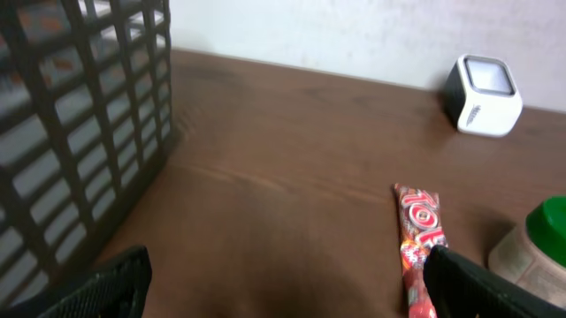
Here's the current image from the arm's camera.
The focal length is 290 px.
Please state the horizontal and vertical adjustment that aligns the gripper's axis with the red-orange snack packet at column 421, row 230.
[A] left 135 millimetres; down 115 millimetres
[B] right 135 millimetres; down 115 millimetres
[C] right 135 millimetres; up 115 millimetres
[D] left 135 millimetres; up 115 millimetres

B

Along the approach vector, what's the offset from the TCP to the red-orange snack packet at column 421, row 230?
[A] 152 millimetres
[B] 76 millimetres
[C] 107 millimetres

A

